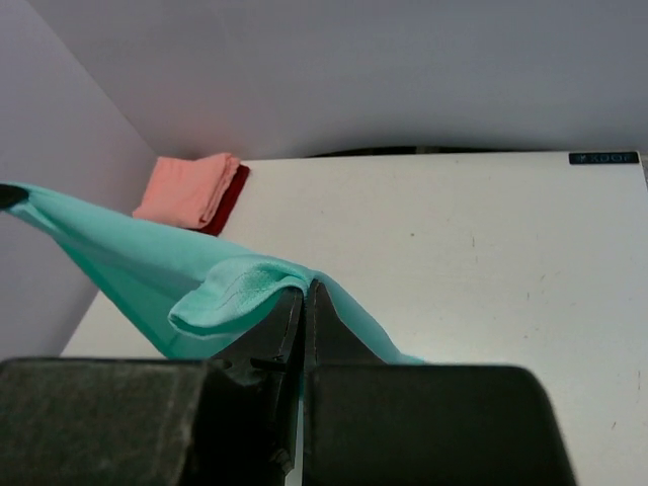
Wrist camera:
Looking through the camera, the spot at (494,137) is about 809 millimeters away.
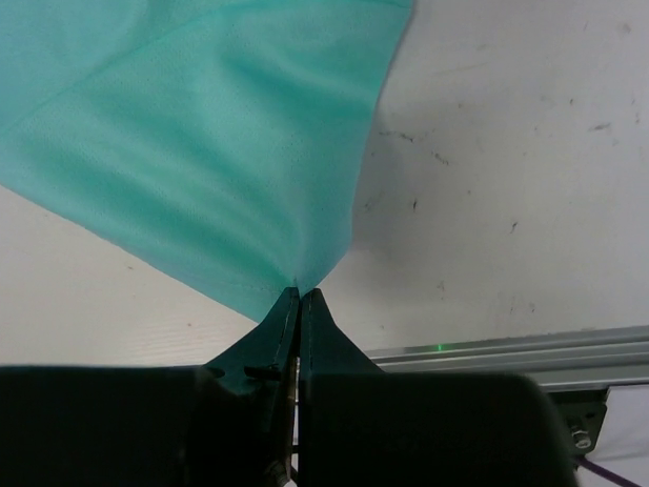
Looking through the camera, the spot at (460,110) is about 172 millimeters away.
